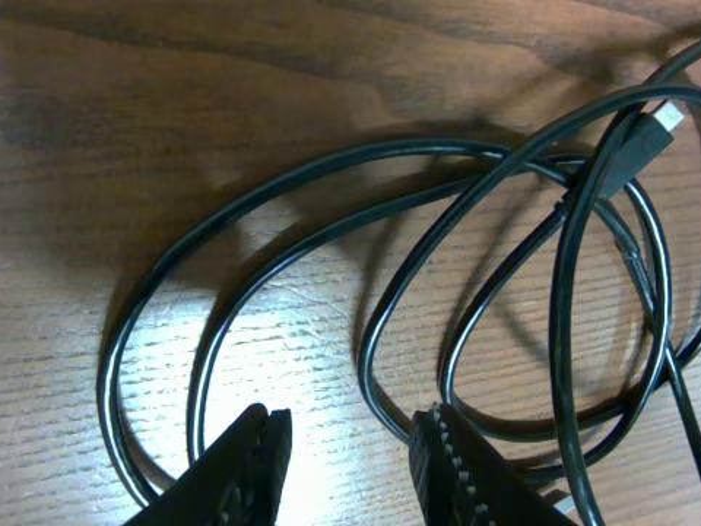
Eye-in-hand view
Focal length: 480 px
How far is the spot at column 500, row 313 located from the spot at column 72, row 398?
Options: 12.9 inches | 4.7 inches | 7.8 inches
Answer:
4.7 inches
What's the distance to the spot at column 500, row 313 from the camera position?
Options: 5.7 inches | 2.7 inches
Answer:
5.7 inches
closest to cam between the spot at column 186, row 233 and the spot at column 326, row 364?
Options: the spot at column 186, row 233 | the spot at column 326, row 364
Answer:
the spot at column 186, row 233
